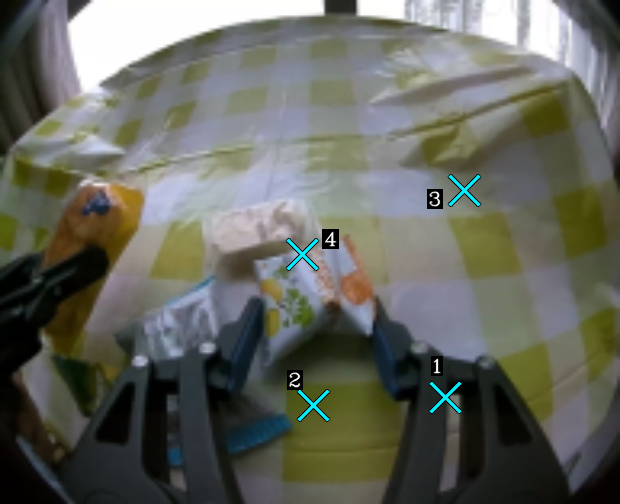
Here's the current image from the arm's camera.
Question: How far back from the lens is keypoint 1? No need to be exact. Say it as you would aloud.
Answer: five centimetres

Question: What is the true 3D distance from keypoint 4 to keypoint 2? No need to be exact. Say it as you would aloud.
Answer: eight centimetres

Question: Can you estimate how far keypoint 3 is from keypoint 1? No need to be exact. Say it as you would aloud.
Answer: eighteen centimetres

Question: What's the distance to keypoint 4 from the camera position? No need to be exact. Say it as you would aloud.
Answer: twelve centimetres

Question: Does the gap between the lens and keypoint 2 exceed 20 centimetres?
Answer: no

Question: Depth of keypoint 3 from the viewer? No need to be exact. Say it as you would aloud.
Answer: seventeen centimetres

